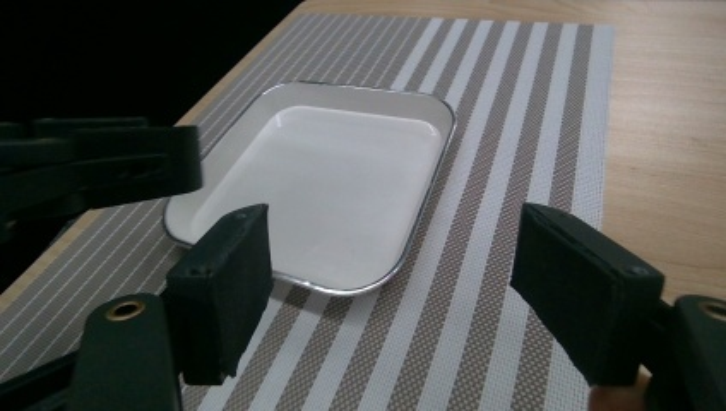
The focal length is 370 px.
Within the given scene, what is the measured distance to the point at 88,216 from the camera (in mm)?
259

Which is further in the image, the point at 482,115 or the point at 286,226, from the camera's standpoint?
the point at 482,115

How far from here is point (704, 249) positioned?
6.78 inches

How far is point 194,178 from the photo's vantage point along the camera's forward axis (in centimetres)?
13.3

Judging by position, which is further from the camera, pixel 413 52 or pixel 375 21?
pixel 375 21

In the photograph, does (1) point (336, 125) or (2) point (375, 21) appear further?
(2) point (375, 21)

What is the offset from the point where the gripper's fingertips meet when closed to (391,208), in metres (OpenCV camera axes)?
(0.009, -0.007, 0.105)

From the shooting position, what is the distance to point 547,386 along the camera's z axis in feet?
0.488

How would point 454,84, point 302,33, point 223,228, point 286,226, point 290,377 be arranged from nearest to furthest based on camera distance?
point 223,228 → point 290,377 → point 286,226 → point 454,84 → point 302,33

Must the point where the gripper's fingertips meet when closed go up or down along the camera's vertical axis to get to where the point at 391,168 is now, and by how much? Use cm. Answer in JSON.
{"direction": "up", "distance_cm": 3.2}

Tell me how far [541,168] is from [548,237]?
5.89 inches

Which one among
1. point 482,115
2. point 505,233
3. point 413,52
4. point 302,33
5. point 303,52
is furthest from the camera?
point 302,33

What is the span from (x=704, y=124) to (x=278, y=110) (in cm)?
27.8

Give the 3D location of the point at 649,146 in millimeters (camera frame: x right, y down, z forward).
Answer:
(168, -35, 214)

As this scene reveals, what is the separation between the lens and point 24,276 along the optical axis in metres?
0.234

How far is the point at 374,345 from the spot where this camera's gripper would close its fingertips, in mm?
80

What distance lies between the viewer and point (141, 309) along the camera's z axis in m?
0.064

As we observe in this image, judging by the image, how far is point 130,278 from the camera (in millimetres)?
218

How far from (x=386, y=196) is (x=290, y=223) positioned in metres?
0.060

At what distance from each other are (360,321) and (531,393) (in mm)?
78

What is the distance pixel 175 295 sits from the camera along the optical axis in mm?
67

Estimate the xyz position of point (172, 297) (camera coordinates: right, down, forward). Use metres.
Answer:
(-0.034, 0.016, 0.067)

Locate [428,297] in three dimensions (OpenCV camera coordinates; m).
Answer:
(0.033, 0.044, 0.180)

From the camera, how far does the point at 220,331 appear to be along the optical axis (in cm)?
7.0

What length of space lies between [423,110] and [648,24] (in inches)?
7.88

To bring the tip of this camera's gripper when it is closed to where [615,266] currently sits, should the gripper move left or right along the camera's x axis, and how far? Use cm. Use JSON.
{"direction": "right", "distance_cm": 3.8}

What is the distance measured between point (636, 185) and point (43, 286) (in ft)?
1.146
